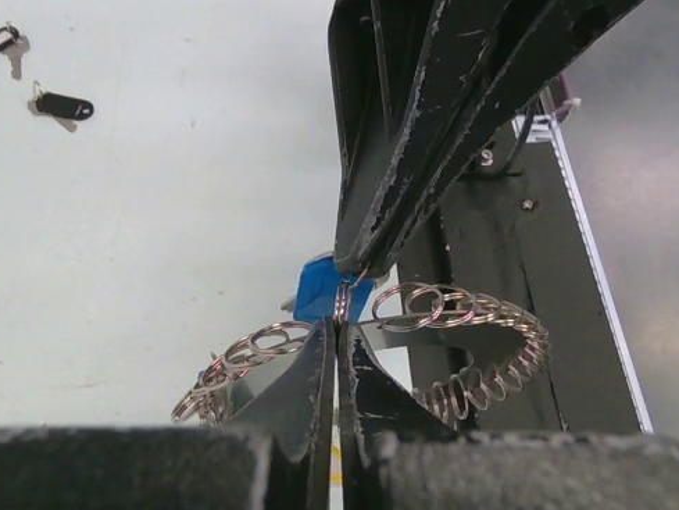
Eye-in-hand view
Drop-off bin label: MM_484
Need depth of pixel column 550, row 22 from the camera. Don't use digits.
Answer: Twelve centimetres.
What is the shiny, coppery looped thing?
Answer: It is a long coil of thin metal wire, like a loose spring.
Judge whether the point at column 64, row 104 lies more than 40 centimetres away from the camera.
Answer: Yes.
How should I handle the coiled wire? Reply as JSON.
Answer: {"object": "coiled wire", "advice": "Grip it gently and move it slowly so the loops don't stretch, bend or tangle."}
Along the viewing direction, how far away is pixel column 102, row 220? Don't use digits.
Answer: Forty-three centimetres.
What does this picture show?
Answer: Dark, worn gripper jaws hold a coppery coil of wire above a pale surface, with a blue object behind it and a small black tag off to the upper left.
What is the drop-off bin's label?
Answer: The drop-off bin's label is MM_484.
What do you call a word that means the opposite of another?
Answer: It is called an antonym.
